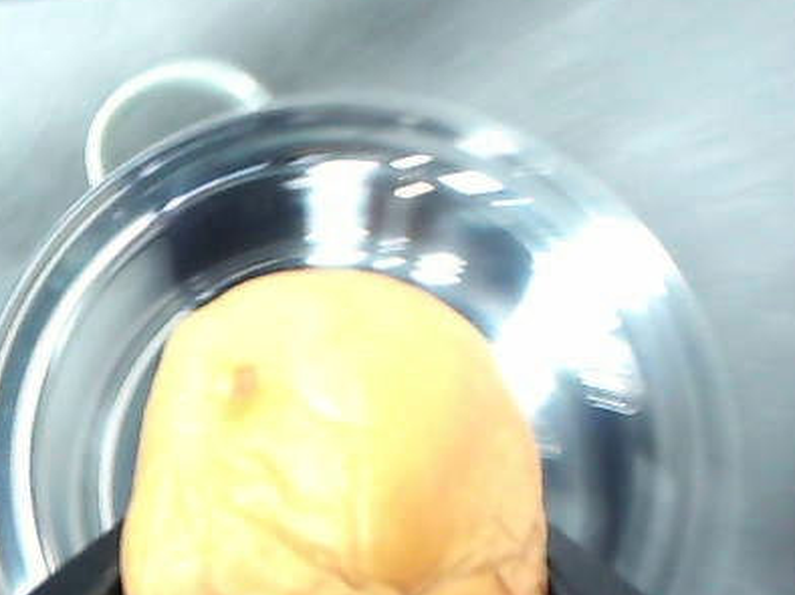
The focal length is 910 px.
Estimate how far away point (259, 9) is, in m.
0.482
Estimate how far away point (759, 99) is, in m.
0.470
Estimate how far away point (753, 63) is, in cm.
47.6
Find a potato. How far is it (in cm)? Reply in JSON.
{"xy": [333, 555], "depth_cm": 9.0}
